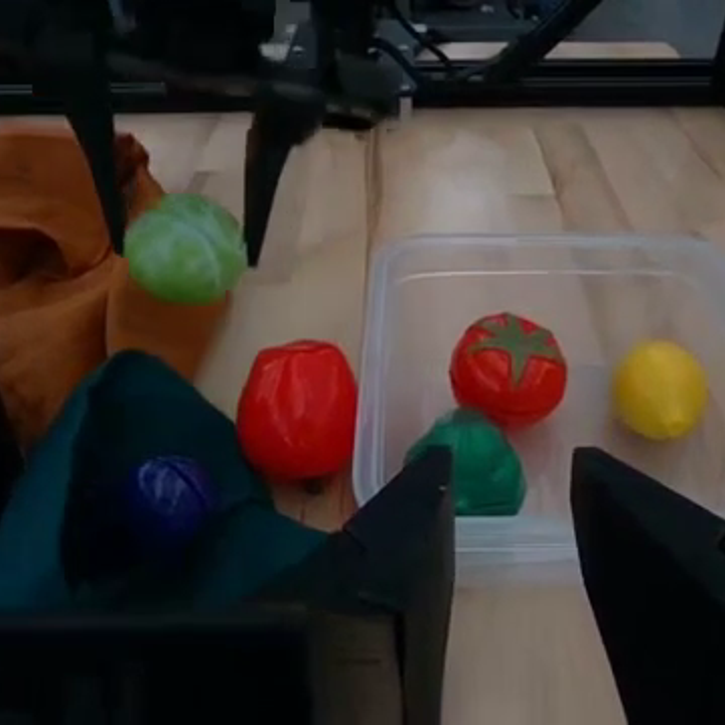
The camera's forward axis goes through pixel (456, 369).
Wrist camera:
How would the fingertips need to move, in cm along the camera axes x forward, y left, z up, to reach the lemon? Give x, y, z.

[17.9, -8.0, 1.1]

